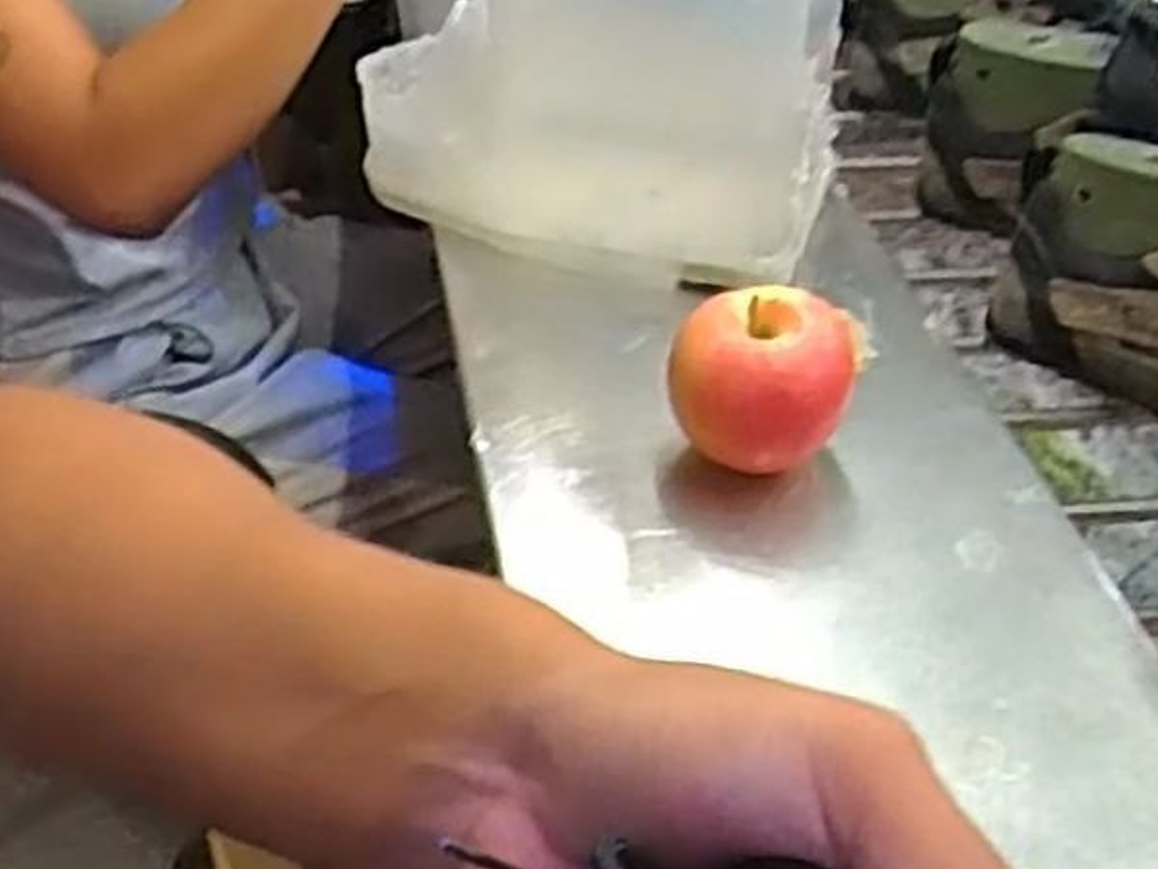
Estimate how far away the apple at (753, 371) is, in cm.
55.0
